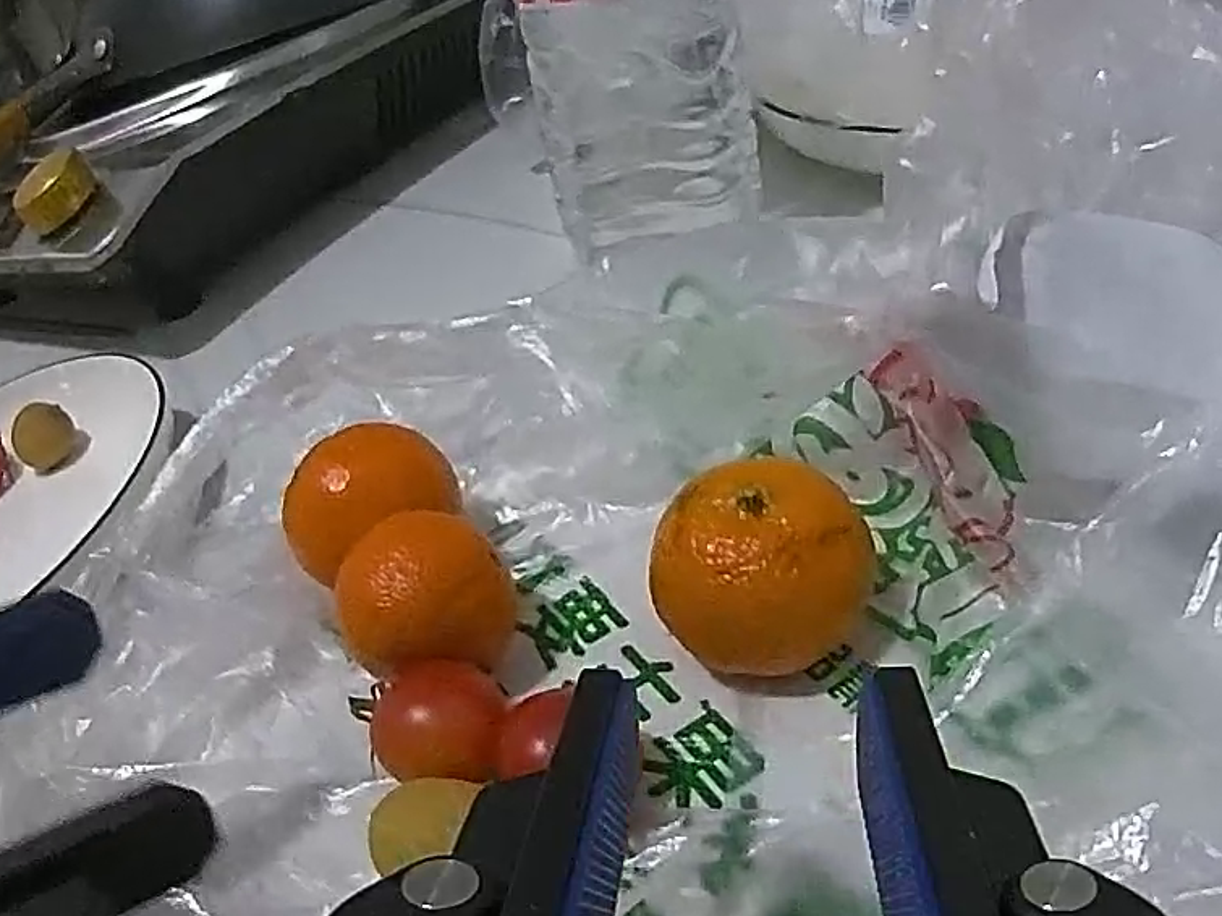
Width across the lone orange at x=761, y=567, please. Tell me briefly.
=> 4.4 centimeters, roughly.
